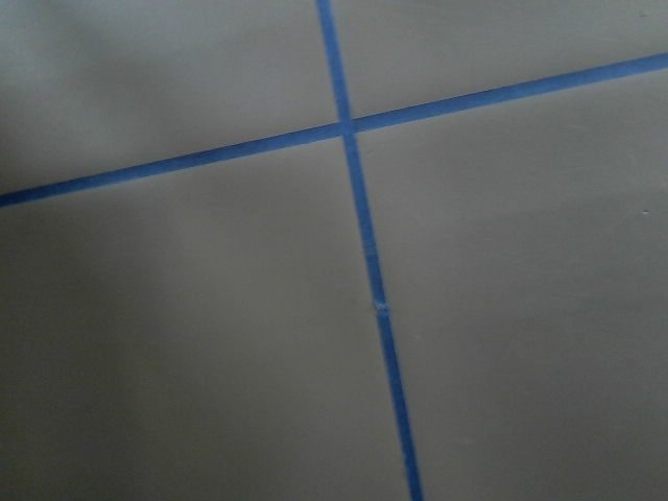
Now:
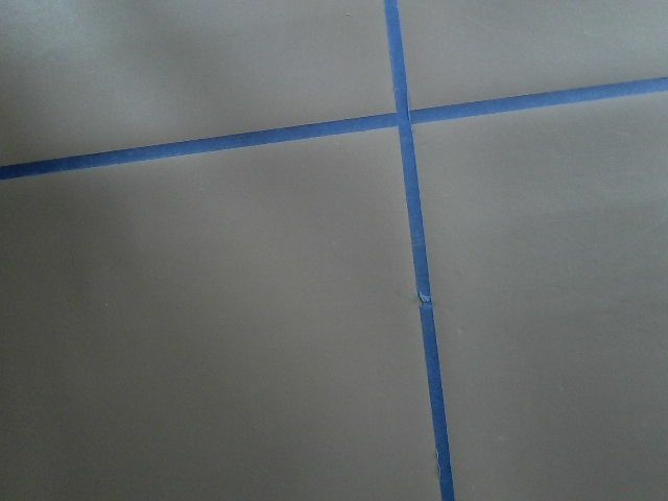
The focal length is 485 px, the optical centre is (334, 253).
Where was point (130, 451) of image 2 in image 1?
[133, 399]
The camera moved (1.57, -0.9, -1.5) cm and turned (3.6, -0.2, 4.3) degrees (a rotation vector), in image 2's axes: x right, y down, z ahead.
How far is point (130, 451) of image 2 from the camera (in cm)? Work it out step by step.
In image 1: (133, 399)
Lens distortion: small
Corrected for the turn = (133, 399) rotated by (-3.6, 0.2, -4.3) degrees = (143, 448)
Shift in x = 143 − 130 = 13 px
Pixels from centre = 143 − 334 = -191 px
Depth = (focal length × move right − pixels from centre × move ahead) ÷ shift = (485 × 1.57 − (-191) × (-1.5)) ÷ 13 = (761.45 − 286.5) ÷ 13 = 474.95 ÷ 13 = 36.5 cm
